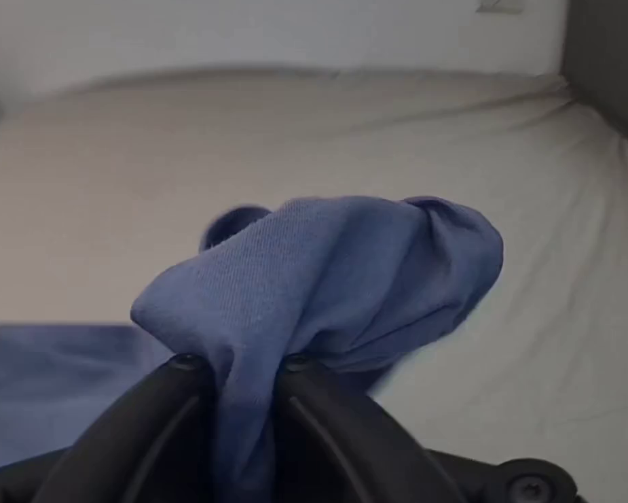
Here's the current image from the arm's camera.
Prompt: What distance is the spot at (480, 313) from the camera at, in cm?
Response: 46.9 cm

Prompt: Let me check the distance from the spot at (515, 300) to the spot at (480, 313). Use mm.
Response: 59 mm

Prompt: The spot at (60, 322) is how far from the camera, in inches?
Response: 17.5 in

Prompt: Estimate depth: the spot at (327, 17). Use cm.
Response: 103.1 cm

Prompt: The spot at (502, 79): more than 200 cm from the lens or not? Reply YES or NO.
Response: NO

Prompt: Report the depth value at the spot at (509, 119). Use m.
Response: 0.868 m

